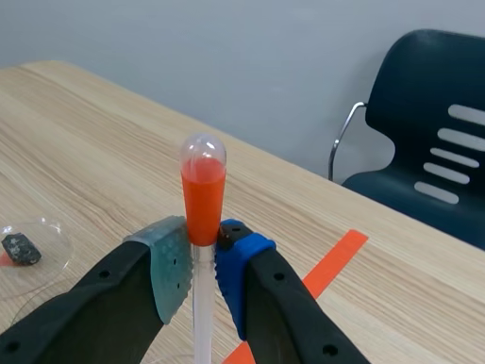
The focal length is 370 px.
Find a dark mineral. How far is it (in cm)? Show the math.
Pixel: (21, 250)
Opposite edges: (8, 235), (32, 264)
Apparent size = √((32 − 8)² + (264 − 235)²) = 38 px
True size ≈ 3.0 cm
Distance = focal length × true size ÷ apparent size = 370 × 3.0 ÷ 38 = 29.2 cm
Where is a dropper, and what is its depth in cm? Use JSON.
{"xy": [204, 151], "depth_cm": 8.0}
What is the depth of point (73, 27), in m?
0.893
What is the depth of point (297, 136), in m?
1.028
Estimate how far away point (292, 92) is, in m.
0.949
